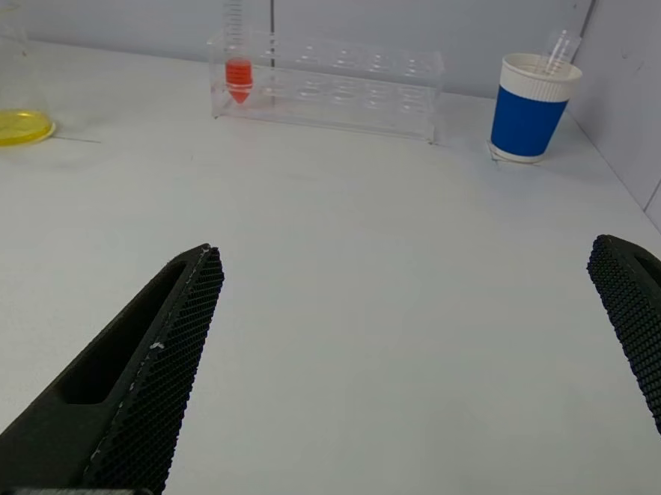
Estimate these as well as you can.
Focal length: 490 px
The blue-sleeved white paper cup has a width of 0.063 metres.
